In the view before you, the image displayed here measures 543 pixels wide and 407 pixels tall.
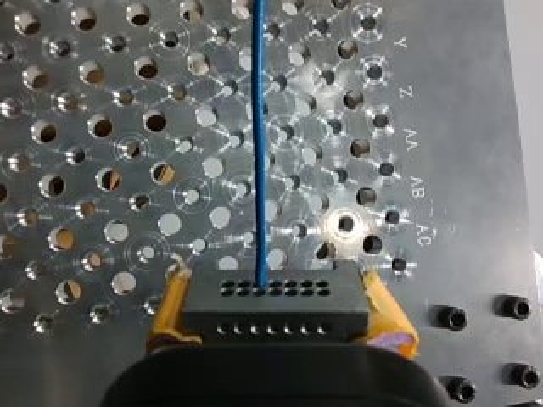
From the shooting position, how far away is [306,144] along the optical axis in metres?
0.206

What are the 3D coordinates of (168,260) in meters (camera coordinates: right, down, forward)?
(-0.040, 0.022, 0.196)

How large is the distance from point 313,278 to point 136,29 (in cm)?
12.9

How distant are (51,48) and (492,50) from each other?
7.01 inches

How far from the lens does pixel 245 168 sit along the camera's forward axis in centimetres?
20.2

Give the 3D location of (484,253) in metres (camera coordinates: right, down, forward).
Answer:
(0.091, 0.021, 0.218)

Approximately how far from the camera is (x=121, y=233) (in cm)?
19.4

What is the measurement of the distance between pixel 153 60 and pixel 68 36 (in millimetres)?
32

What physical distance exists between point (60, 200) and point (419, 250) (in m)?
0.144

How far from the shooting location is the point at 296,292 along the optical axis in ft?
0.372

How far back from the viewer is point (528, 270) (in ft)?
0.726

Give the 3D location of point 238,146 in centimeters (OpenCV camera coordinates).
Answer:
(-1.3, -2.2, 20.2)

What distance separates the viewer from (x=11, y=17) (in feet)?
0.619

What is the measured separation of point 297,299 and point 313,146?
106 mm

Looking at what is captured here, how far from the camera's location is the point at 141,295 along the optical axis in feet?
0.638

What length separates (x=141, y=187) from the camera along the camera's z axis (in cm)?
19.5

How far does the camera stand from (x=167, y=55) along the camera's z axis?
198 mm

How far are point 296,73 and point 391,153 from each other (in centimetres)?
5.1

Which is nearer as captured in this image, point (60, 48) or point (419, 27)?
point (60, 48)

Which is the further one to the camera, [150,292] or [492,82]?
[492,82]

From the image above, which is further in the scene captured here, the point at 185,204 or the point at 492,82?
the point at 492,82
